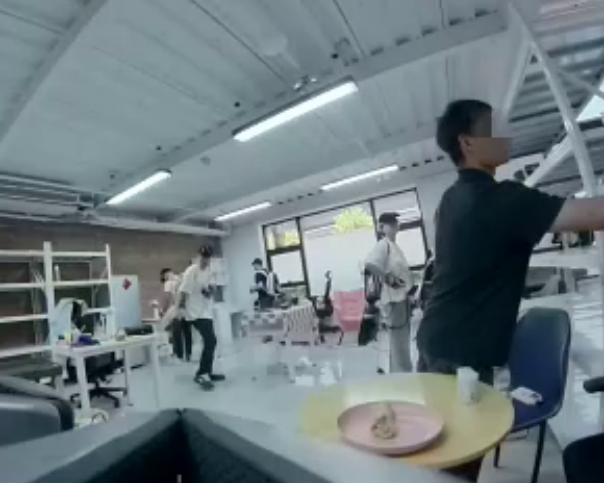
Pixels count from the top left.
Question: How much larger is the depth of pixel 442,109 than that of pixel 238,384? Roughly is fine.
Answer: Approximately 0.6 meters.

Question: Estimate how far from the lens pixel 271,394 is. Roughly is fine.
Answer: Approximately 3.2 meters.

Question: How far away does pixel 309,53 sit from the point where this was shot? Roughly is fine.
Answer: Approximately 2.6 meters.

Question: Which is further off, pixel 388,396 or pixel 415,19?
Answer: Pixel 415,19.

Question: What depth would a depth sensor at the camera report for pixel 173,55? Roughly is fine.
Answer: Approximately 2.1 meters.

